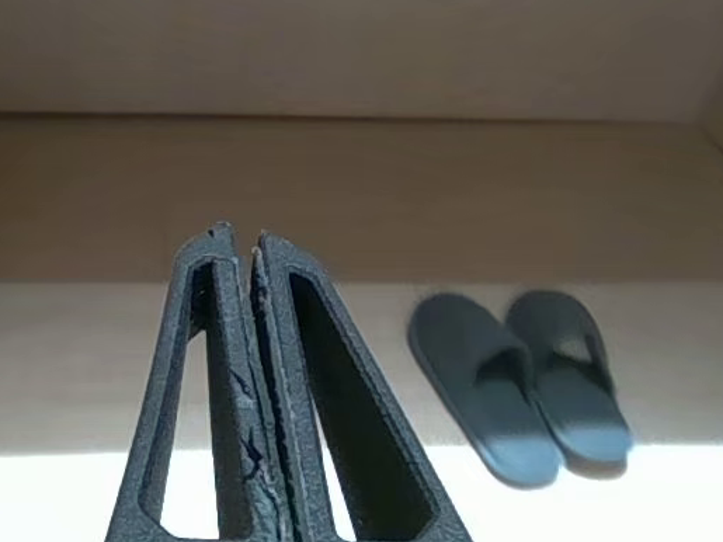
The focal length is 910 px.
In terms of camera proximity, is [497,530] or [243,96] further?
[243,96]

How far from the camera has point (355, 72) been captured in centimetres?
139.6

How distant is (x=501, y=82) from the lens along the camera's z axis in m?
1.46

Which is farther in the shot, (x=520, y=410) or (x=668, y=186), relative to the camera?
(x=668, y=186)

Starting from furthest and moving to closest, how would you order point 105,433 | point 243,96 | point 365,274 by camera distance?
point 243,96 > point 365,274 > point 105,433

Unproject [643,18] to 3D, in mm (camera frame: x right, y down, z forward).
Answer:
(402, -370, 1444)

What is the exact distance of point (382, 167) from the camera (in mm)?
1353

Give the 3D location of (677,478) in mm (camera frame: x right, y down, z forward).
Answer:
(314, 213, 1000)

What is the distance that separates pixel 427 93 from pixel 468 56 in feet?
0.26

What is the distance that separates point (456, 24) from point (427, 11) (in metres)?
0.05

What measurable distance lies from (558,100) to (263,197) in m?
0.53

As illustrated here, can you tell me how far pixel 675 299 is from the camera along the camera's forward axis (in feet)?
4.03

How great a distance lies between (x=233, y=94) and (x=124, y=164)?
216 millimetres

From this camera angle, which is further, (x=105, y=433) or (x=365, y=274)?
(x=365, y=274)

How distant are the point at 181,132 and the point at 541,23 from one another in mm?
551

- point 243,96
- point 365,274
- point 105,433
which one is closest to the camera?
point 105,433

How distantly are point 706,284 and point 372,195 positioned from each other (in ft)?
1.44

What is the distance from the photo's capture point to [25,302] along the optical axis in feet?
3.37

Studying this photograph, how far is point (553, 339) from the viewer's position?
1.07 m

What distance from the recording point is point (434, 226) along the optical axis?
1266 mm

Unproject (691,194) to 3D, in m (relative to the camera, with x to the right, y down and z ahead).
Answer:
(0.460, -0.109, 1.420)

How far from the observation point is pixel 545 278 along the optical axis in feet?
4.00

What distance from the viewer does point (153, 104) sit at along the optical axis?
1.36 meters
